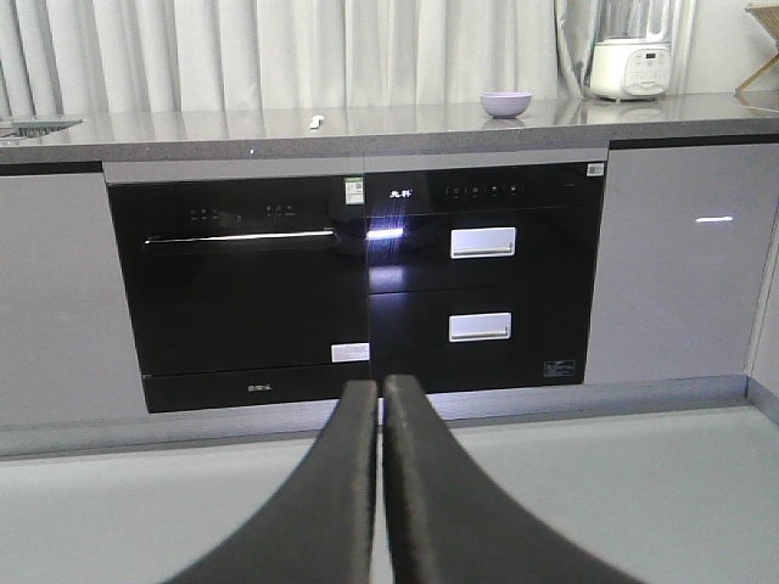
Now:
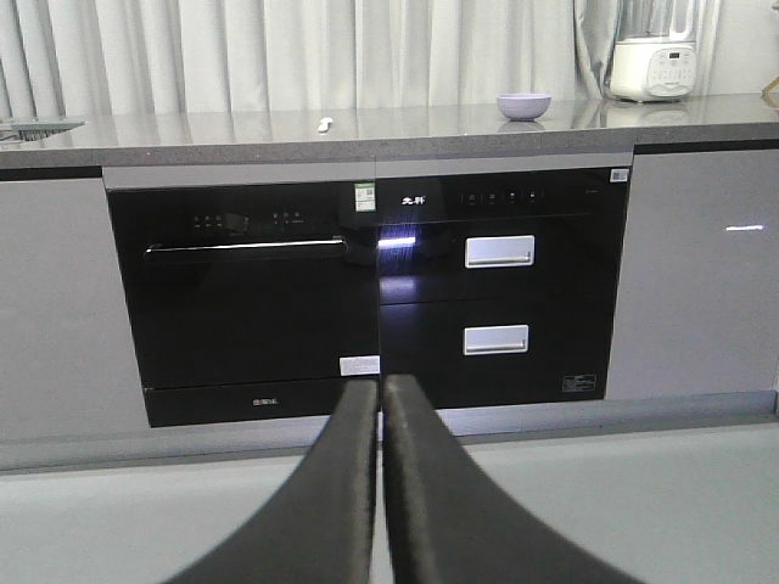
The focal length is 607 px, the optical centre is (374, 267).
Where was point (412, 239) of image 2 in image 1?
[399, 230]
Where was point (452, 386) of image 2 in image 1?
[438, 372]
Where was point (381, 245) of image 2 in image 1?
[370, 236]
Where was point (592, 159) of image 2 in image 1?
[569, 155]
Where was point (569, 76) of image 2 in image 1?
[550, 75]
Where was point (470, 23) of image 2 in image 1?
[455, 25]
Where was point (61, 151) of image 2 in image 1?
[62, 147]
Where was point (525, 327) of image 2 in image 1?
[507, 315]
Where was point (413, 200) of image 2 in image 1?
[400, 193]
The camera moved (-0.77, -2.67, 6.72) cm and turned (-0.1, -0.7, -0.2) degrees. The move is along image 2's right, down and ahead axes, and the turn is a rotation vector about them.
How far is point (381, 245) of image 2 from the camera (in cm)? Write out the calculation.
Same point in image 1: (370, 236)
Lens distortion: small
Corrected for the turn = (370, 236) rotated by (0.1, 0.7, 0.2) degrees = (378, 235)
Parallax in y = 235 − 245 = -10 px
Pixels from centre = 235 − 267 = -32 px
Depth = (focal length × move down − pixels from centre × move ahead) / parallax = (607 × (-2.67) − (-32) × 6.72) / (-10) = (-1620.69 − (-215.04)) / (-10) = -1405.65 / (-10) = 140.6 cm
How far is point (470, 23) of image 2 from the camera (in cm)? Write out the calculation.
Same point in image 1: (455, 25)
Lens distortion: small
Corrected for the turn = (455, 25) rotated by (0.1, 0.7, 0.2) degrees = (463, 24)
Parallax in x = 463 − 470 = -7 px, too small to triangulate
Estimated depth ≈ 187.2 cm
